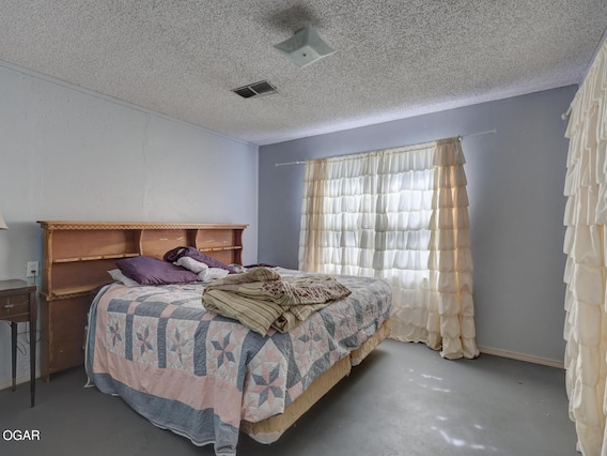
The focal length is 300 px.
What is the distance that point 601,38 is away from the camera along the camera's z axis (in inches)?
83.7

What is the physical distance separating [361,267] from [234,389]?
2.58 m

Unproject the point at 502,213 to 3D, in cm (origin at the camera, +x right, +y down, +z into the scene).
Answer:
(203, -15, 311)

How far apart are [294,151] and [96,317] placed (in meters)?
3.22

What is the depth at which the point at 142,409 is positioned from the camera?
77.0 inches

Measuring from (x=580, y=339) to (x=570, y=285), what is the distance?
53 centimetres

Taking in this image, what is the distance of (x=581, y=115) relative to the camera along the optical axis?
6.59ft

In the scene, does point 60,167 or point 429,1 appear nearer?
point 429,1

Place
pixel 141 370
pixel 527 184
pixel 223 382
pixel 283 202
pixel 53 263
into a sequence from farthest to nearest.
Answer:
pixel 283 202 → pixel 527 184 → pixel 53 263 → pixel 141 370 → pixel 223 382

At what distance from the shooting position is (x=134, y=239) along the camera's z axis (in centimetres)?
312

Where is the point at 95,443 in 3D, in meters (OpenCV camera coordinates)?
(-1.19, 1.23, 1.74)

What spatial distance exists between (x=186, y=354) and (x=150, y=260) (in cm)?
139

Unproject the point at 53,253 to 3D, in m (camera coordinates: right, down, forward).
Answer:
(-2.09, 0.21, 2.54)

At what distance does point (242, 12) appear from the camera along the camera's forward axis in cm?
185

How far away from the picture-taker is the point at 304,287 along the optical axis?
210 cm

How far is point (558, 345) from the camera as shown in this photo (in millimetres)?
2842

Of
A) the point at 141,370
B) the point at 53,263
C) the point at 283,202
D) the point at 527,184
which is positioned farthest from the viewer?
the point at 283,202

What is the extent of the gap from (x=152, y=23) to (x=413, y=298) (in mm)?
3427

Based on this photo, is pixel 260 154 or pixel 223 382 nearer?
pixel 223 382

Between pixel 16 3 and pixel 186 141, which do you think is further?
pixel 186 141

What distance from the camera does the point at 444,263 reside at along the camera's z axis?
317 centimetres

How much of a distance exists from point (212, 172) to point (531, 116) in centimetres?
365

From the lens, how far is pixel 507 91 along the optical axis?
2973mm
